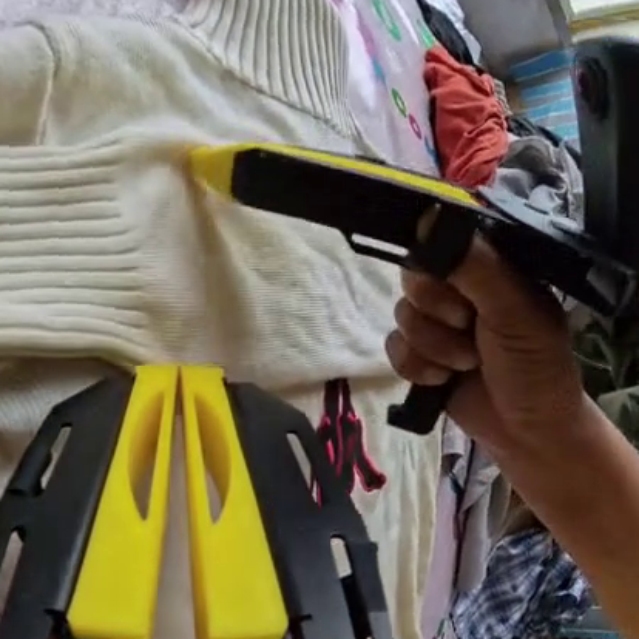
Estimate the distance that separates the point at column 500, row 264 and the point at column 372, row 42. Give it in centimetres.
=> 62.7 cm
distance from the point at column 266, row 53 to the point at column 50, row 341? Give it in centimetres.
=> 29.1 cm
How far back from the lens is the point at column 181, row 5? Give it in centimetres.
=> 27.6 cm
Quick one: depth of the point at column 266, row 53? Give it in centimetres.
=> 31.7 cm
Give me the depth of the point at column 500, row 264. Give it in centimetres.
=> 16.1 cm
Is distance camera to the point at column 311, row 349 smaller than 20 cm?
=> no
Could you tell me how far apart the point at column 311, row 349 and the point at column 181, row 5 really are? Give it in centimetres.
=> 27.3 cm
